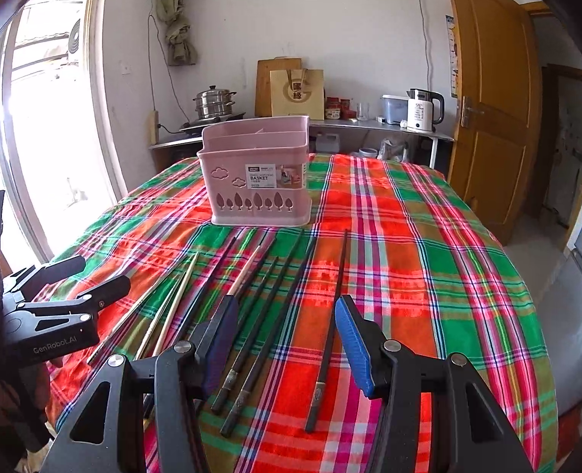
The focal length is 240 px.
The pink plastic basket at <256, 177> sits 0.29 m from the camera.
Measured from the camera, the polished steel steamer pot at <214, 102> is 1.24 m away.
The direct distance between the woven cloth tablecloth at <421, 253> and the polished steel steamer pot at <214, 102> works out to 1.45 m.
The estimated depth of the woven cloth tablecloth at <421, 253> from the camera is 0.25 m.
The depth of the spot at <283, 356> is 0.17 m.
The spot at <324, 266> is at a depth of 0.25 m.
